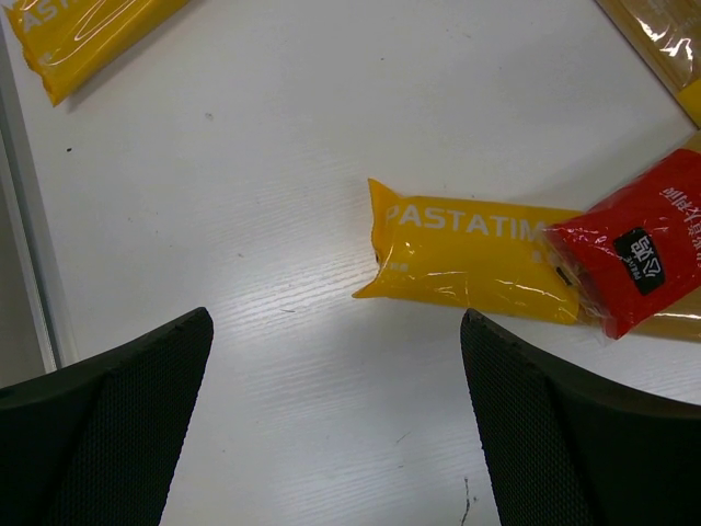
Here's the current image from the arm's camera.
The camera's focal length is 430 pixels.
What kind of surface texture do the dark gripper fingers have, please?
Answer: A fine, dotted mesh-like texture
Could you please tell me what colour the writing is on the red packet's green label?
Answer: The label is black, with white writing.
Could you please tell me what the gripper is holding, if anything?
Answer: The gripper is not holding anything.
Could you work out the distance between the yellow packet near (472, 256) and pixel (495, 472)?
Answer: 195 millimetres.
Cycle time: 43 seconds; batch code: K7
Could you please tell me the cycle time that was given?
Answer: 43 seconds
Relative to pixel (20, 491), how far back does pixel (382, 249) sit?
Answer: 231 millimetres.
